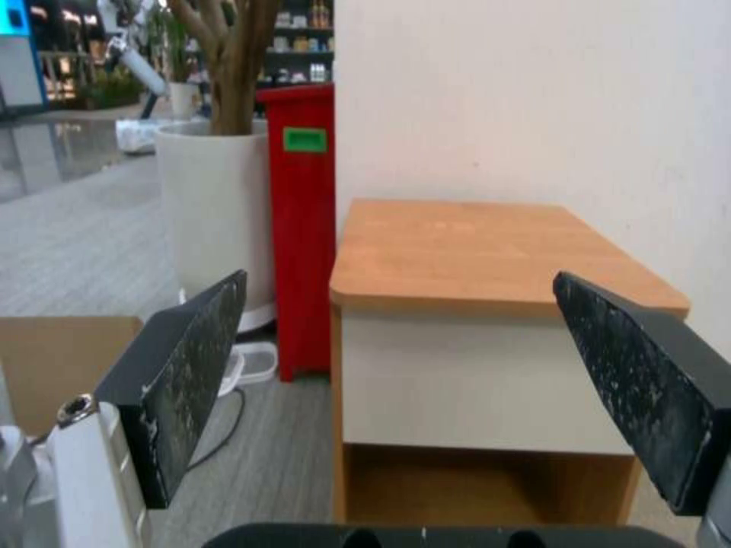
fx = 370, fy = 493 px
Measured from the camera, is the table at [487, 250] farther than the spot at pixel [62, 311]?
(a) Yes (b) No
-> (b)
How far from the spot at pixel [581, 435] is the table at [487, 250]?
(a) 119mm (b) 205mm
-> (b)
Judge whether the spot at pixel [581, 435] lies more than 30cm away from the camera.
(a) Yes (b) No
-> (a)
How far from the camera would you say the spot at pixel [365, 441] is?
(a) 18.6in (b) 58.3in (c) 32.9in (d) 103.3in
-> (a)
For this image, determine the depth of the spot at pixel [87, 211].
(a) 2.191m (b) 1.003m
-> (a)
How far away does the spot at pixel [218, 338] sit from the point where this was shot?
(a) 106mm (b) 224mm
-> (a)
